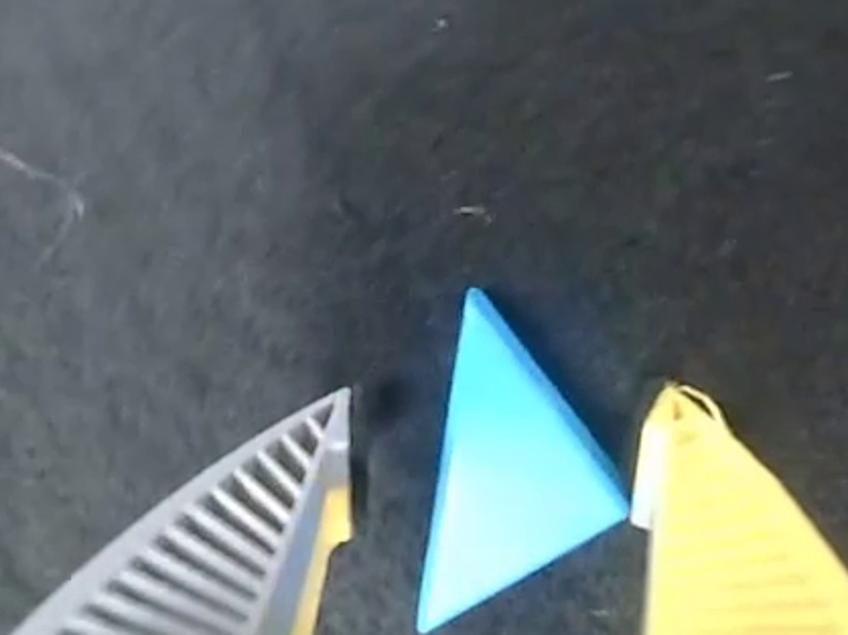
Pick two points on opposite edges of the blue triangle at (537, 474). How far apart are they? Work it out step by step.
Real size ≈ 2.1 cm
Edges: (442, 460), (619, 487)
Size in pixels = √((619 − 442)² + (487 − 460)²) = 179 px
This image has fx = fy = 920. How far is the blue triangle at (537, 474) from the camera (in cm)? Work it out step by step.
Depth = focal length × real size ÷ size in pixels = 920 × 2.1 ÷ 179 = 10.8 cm
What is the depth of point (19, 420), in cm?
11.6
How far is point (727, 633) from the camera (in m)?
0.083
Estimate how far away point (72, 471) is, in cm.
11.7
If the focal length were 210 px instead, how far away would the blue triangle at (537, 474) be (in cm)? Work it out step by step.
Depth = focal length × real size ÷ size in pixels = 210 × 2.1 ÷ 179 = 2.5 cm
